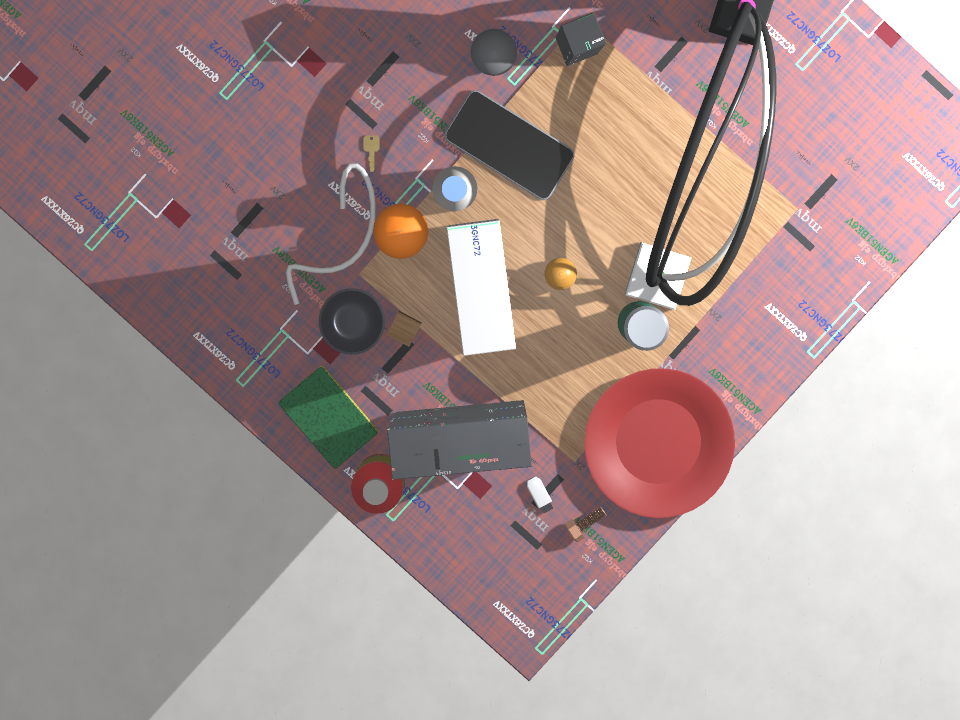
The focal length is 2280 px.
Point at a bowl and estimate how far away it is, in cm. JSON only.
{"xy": [351, 321], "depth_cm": 281.2}
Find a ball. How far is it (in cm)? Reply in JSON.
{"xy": [493, 52], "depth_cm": 273.6}
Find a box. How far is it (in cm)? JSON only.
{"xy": [481, 287], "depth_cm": 259.7}
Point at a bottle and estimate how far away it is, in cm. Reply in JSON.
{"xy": [376, 485], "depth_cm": 269.6}
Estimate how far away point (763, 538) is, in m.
3.733
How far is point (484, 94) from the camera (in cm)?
278.7
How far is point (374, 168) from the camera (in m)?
2.800
